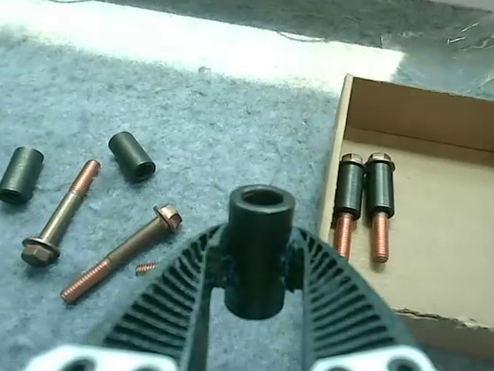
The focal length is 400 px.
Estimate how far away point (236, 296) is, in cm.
11.7
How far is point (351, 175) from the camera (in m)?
0.261
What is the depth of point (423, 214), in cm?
26.5
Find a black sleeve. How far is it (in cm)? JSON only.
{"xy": [262, 212], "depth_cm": 10.6}
